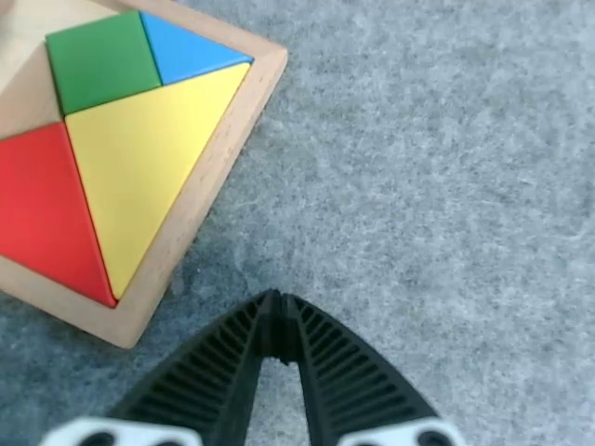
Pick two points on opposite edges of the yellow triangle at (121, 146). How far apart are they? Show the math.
Real span ≈ 4.7 cm
Edge pixels: (67, 116), (184, 182)
Span in the image = √((184 − 67)² + (182 − 116)²) = 134 px
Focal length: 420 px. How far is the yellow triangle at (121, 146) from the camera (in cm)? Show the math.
Depth = focal length × real span / span in the image = 420 × 4.7 / 134 = 14.7 cm
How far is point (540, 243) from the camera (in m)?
0.151
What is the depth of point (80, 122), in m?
0.145
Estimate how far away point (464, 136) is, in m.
0.161
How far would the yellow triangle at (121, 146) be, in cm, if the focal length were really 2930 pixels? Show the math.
Depth = focal length × real span / span in the image = 2930 × 4.7 / 134 = 102.8 cm
